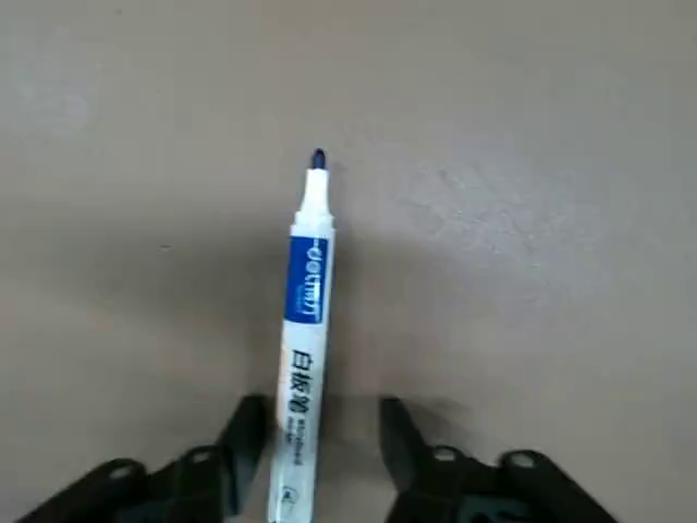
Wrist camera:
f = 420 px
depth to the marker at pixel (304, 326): 139 millimetres
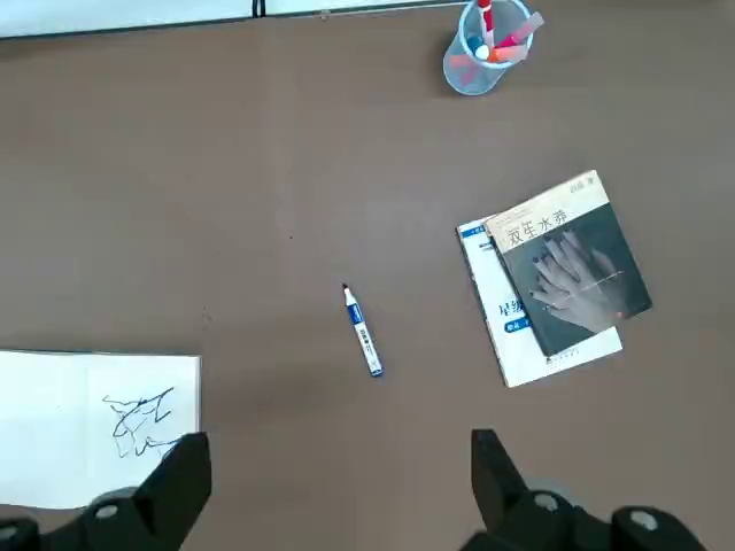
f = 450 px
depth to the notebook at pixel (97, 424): 604 millimetres
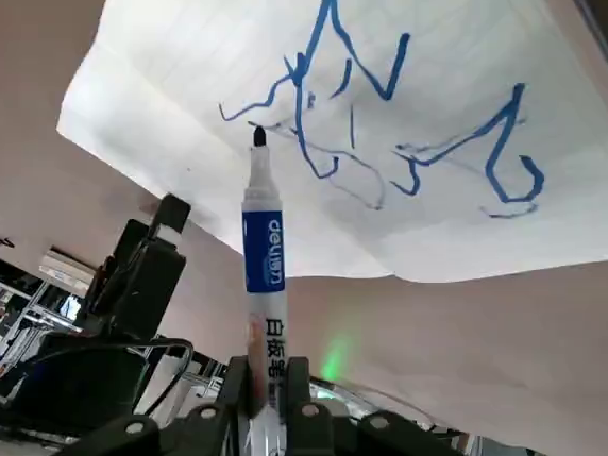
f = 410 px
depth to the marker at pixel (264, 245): 136 millimetres
